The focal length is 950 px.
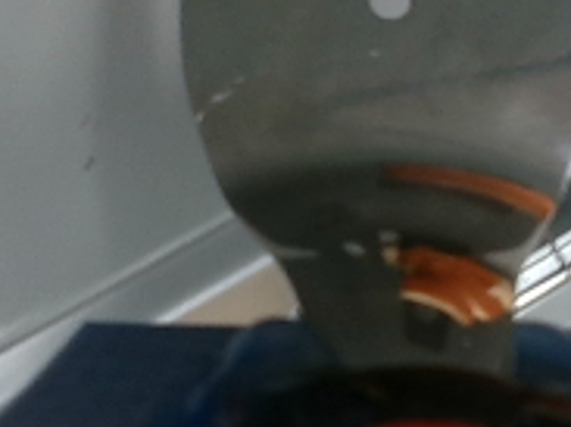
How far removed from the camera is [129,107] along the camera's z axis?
16.2 cm

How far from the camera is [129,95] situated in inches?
6.39

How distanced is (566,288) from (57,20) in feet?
0.72

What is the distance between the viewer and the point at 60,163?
0.16 m

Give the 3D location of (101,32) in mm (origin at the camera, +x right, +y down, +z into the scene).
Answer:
(-31, -31, 164)

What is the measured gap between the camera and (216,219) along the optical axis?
0.16 meters

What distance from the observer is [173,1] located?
0.542ft

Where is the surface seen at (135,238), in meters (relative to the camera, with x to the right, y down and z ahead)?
(-0.024, 0.004, 0.158)

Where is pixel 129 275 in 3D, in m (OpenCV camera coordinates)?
(-0.025, 0.010, 0.157)

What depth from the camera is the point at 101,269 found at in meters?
0.16

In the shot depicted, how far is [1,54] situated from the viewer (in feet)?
0.54

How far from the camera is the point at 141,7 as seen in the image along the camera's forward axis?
0.542ft

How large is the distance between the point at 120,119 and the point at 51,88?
13mm

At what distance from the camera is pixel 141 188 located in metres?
0.16
